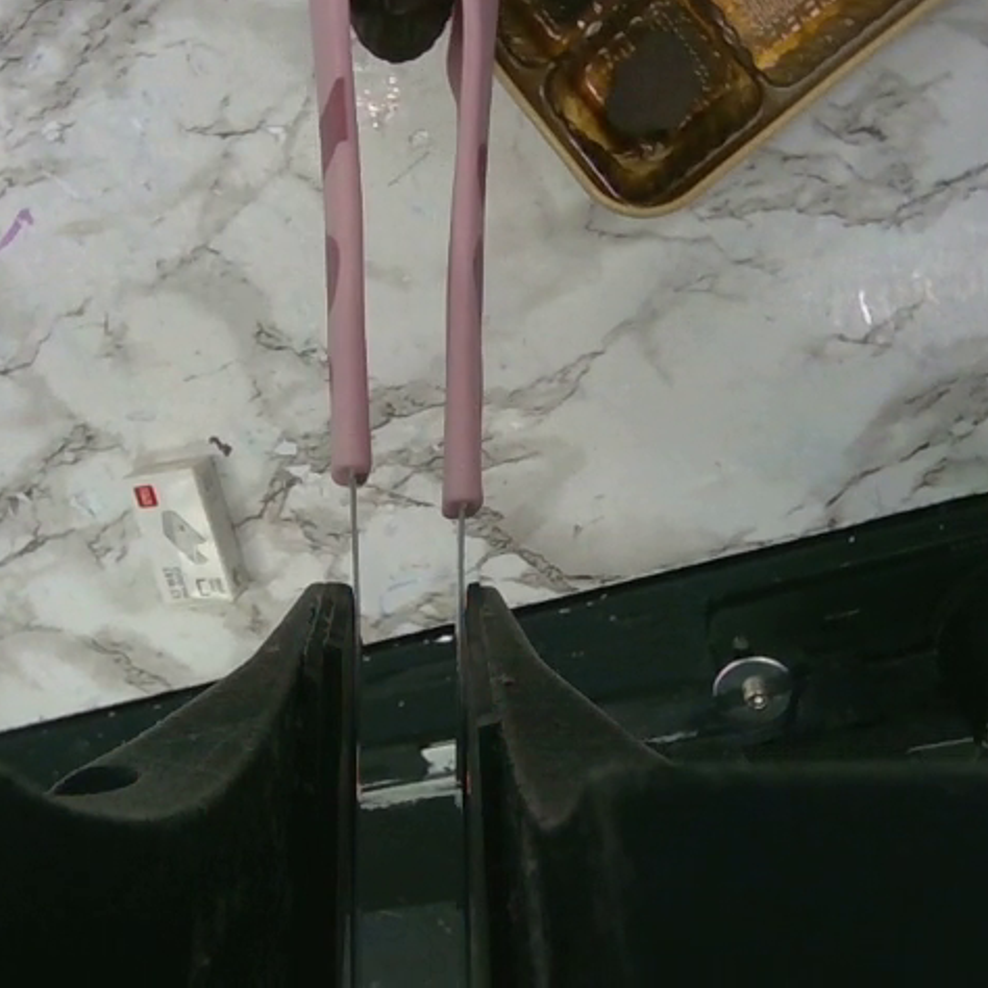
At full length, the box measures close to 5.4 centimeters.
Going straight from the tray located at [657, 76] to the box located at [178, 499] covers 21.3 centimeters.
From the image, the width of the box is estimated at 3.4 centimeters.
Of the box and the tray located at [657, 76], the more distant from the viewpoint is the box.
